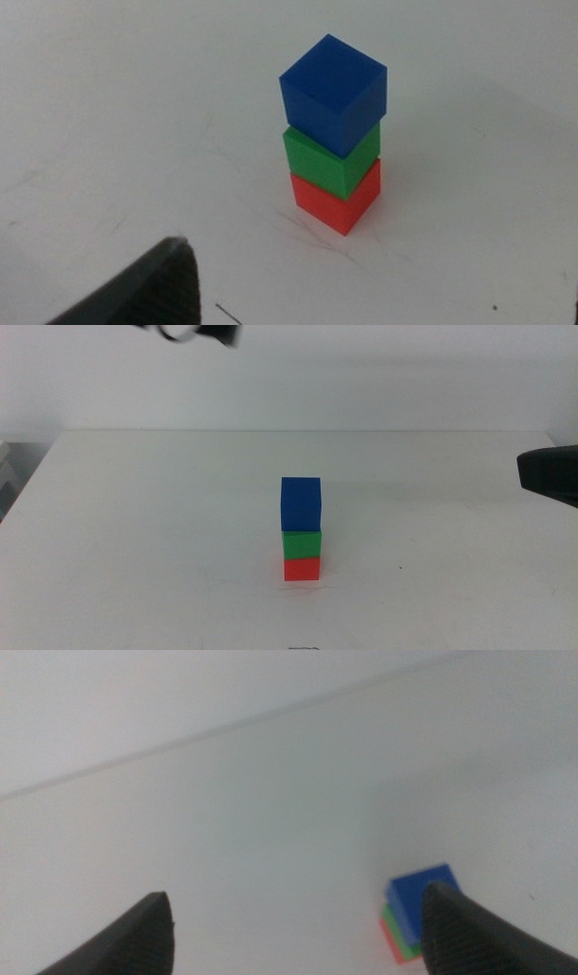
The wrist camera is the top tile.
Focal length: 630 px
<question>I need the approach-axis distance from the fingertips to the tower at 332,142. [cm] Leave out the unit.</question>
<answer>28.3</answer>
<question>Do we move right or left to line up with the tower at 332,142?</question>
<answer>left</answer>
